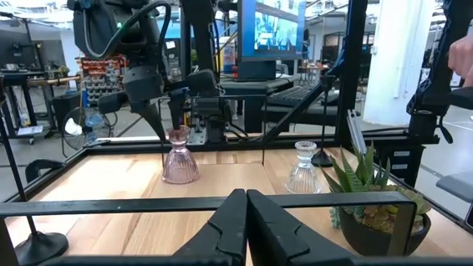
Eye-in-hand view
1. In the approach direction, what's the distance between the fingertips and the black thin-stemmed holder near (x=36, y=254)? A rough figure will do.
18 cm
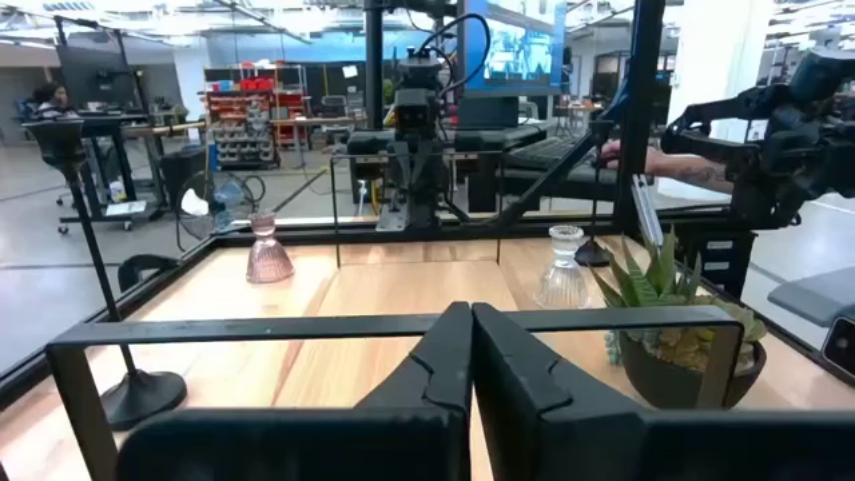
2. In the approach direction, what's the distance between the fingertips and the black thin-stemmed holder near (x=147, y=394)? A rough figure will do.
18 cm
